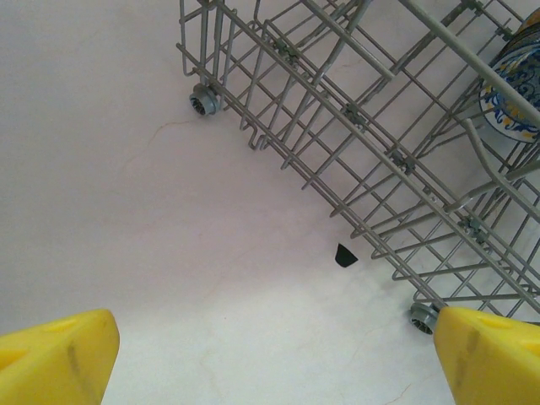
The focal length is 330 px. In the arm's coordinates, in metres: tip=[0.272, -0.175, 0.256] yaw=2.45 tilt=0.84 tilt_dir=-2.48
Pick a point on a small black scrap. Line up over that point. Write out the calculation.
Small black scrap: at (344, 255)
Where the gripper would land: (218, 327)
Offset right in the image ≈ 0.132 m
Offset up in the image ≈ 0.072 m
Image right, in the arm's axes = (cos(yaw), sin(yaw)) = (cos(2.45), sin(2.45)) = (-0.770, 0.638)
Image up, in the arm's axes = (-sin(yaw), cos(yaw)) = (-0.638, -0.770)
Move = offset right * image right + offset up * image up = 0.132 * (-0.770, 0.638) + 0.072 * (-0.638, -0.770) = (-0.148, 0.029) m
New position = tip + move = (0.272, -0.175) + (-0.148, 0.029) = (0.124, -0.146) m
Length of the move = sqrt((-0.148)^2 + 0.029^2) = 0.151 m
Lined up before the move (within 0.02 m)? 0.151 >= 0.02, so no
